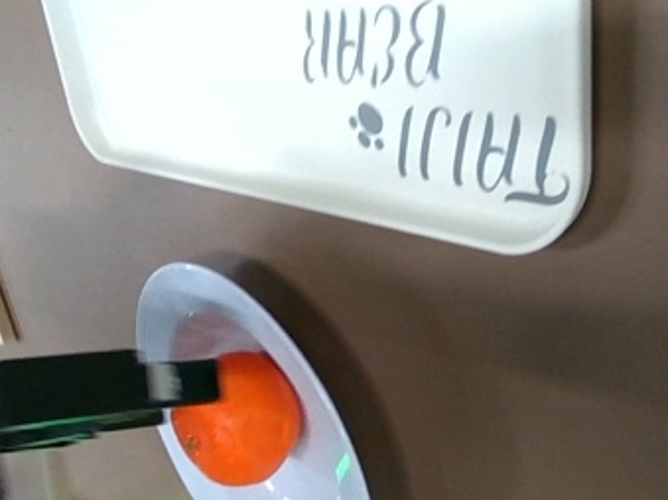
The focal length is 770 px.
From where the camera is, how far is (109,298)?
61.7 centimetres

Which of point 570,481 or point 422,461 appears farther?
point 422,461

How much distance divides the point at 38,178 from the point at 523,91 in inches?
19.60

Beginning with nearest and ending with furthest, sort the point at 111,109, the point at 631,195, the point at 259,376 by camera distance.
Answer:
the point at 631,195
the point at 259,376
the point at 111,109

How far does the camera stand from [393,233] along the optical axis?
0.332 m

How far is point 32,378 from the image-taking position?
0.354 m

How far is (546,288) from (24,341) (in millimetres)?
726

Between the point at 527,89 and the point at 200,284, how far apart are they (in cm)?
22.2

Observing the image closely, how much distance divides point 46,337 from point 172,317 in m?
0.385

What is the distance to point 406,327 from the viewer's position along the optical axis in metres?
0.345

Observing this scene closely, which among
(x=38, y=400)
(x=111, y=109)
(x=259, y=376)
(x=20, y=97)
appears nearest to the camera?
(x=38, y=400)

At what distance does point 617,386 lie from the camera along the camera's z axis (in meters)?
0.265

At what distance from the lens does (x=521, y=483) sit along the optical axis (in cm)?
32.0

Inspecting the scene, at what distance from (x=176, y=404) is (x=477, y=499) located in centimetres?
15.5

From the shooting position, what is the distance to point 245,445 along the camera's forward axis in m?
0.407

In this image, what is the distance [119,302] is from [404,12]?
39.7 cm

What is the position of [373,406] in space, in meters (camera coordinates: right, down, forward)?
(0.020, 0.080, 0.386)

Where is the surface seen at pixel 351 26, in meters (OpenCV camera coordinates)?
(0.007, -0.088, 0.306)

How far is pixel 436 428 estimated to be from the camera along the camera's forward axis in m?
0.352

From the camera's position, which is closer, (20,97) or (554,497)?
(554,497)

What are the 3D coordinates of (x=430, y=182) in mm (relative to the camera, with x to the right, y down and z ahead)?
(38, -27, 301)

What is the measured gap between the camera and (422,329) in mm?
337

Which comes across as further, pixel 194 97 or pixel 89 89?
pixel 89 89
